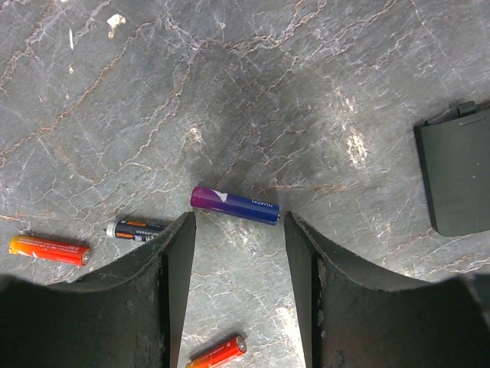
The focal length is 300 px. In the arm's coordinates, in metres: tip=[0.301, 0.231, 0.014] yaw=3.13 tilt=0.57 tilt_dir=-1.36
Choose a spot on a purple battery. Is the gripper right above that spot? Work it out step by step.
Purple battery: at (204, 198)
Spot straight below the gripper: (240, 216)
Error right in the image ≈ -0.015 m
Error up in the image ≈ 0.014 m
Image right, in the arm's axes = (cos(yaw), sin(yaw)) = (cos(3.13), sin(3.13)) = (-1.000, 0.012)
Image up, in the arm's axes = (-sin(yaw), cos(yaw)) = (-0.012, -1.000)
Move = error right × image right + error up × image up = -0.015 × (-1.000, 0.012) + 0.014 × (-0.012, -1.000) = (0.015, -0.014) m
Target = tip + move = (0.301, 0.231) + (0.015, -0.014) = (0.316, 0.217) m
Length of the move = √(0.015² + (-0.014)²) = 0.021 m
Lined up (within 0.02 m)? 0.021 ≥ 0.02, so no
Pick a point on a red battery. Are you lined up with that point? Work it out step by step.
Red battery: at (232, 349)
Spot straight below the gripper: (240, 216)
Error right in the image ≈ -0.005 m
Error up in the image ≈ -0.083 m
Image right, in the arm's axes = (cos(yaw), sin(yaw)) = (cos(3.13), sin(3.13)) = (-1.000, 0.012)
Image up, in the arm's axes = (-sin(yaw), cos(yaw)) = (-0.012, -1.000)
Move = error right × image right + error up × image up = -0.005 × (-1.000, 0.012) + (-0.083) × (-0.012, -1.000) = (0.006, 0.083) m
Target = tip + move = (0.301, 0.231) + (0.006, 0.083) = (0.307, 0.314) m
Length of the move = √(0.006² + 0.083²) = 0.083 m
Lined up (within 0.02 m)? 0.083 ≥ 0.02, so no
